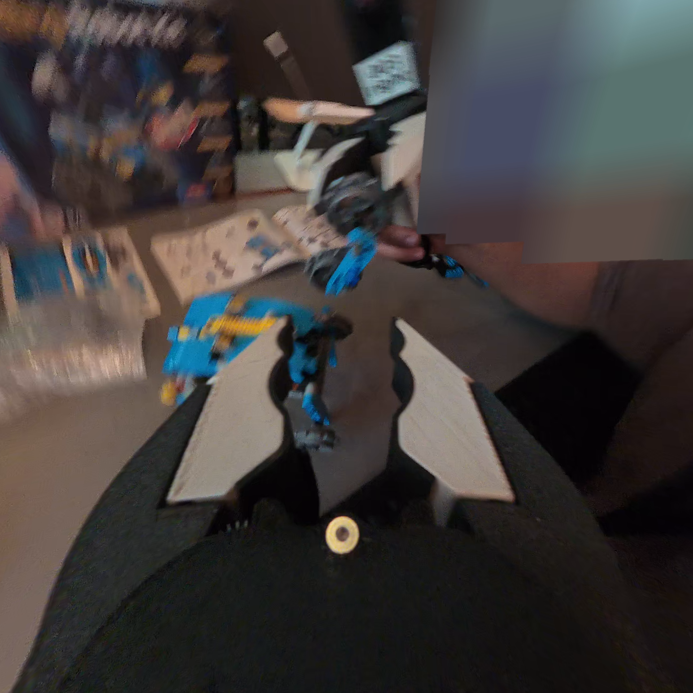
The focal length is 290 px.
farthest of the surface at 323,364 and the wheel assembly seen at 348,210:
the surface at 323,364
depth to the colourful box seen at 112,112:
0.338m
depth difference (the surface at 229,307 farther than the surface at 212,430):
0.138m
the surface at 80,238 distance from viewpoint:
0.390m
the surface at 401,12 depth (from camera):
0.196m
the surface at 447,494 distance to camera:
0.063m
the surface at 248,477 depth:
0.065m
